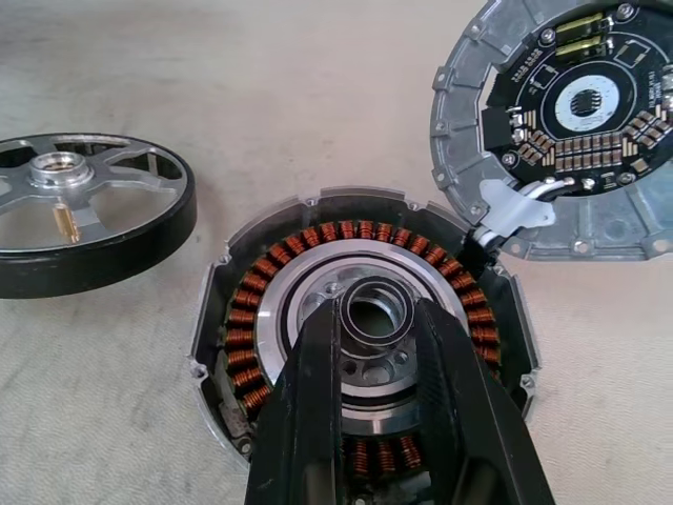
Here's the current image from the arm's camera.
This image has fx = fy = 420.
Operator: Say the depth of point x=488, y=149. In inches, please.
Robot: 5.0 inches
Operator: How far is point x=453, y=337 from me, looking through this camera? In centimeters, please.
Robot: 8.0 centimeters
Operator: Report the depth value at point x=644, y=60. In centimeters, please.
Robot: 10.7 centimeters
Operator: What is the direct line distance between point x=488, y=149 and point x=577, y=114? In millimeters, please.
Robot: 25 millimeters
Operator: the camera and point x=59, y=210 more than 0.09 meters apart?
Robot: yes
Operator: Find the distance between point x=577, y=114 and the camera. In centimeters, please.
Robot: 11.5 centimeters
